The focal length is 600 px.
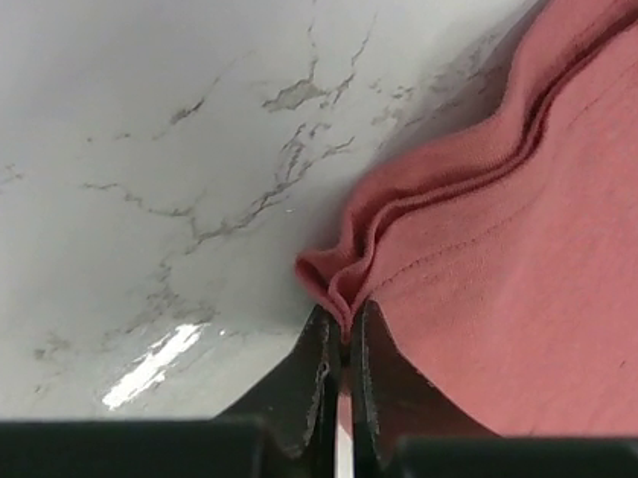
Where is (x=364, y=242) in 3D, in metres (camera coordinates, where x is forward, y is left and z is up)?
(0.143, -0.011, -0.001)

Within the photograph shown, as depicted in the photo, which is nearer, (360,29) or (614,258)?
(360,29)

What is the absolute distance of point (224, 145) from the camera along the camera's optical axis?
0.117 metres

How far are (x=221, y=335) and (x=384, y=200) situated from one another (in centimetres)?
4.9

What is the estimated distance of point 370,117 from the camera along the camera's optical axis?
129mm

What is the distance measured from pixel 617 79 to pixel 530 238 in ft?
0.160

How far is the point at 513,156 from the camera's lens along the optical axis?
0.151 metres

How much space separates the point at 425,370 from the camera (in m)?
0.176

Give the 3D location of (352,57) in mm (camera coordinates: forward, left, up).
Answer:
(120, -7, 37)

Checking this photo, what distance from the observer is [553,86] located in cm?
14.8

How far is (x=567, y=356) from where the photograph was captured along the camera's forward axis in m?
0.216

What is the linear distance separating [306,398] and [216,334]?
2.20 inches

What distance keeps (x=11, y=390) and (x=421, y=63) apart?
0.108m

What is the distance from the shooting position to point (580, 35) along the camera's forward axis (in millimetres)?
145

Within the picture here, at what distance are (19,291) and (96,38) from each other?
48 mm

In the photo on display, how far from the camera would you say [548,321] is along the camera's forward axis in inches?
7.81

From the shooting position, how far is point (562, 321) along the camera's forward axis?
0.203 m

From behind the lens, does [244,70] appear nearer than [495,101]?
Yes

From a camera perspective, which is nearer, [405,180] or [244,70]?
[244,70]

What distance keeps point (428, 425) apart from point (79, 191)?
7.2 cm

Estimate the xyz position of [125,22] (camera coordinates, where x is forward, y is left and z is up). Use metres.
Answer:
(0.098, 0.031, 0.035)

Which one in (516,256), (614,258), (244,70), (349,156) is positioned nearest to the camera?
(244,70)

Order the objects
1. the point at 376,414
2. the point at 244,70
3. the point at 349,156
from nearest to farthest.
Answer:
the point at 376,414 < the point at 244,70 < the point at 349,156
